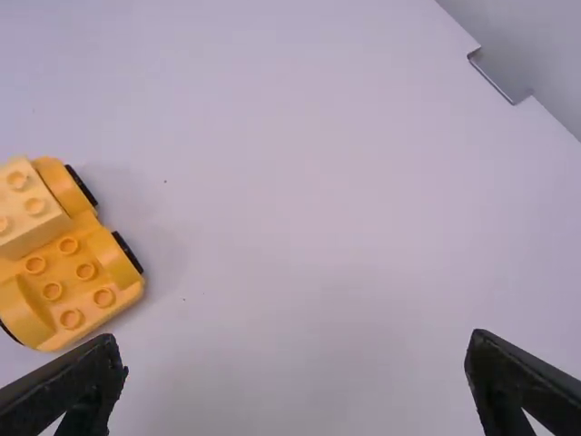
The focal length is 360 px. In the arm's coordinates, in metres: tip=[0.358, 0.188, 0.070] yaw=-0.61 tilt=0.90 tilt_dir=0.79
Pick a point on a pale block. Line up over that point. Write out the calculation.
Pale block: at (26, 208)
Where the gripper would land: (253, 369)
Gap right in the image ≈ -0.109 m
Gap up in the image ≈ 0.065 m
Image right, in the arm's axes = (cos(yaw), sin(yaw)) = (cos(-0.61), sin(-0.61)) = (0.820, -0.573)
Image up, in the arm's axes = (-sin(yaw), cos(yaw)) = (0.573, 0.820)
Move = gap right × image right + gap up × image up = -0.109 × (0.820, -0.573) + 0.065 × (0.573, 0.820) = (-0.052, 0.116) m
Goal = tip + move = (0.358, 0.188) + (-0.052, 0.116) = (0.306, 0.304) m
Distance to move = √((-0.052)² + 0.116²) = 0.127 m
Already lined up (within 0.02 m)? 0.127 ≥ 0.02, so no
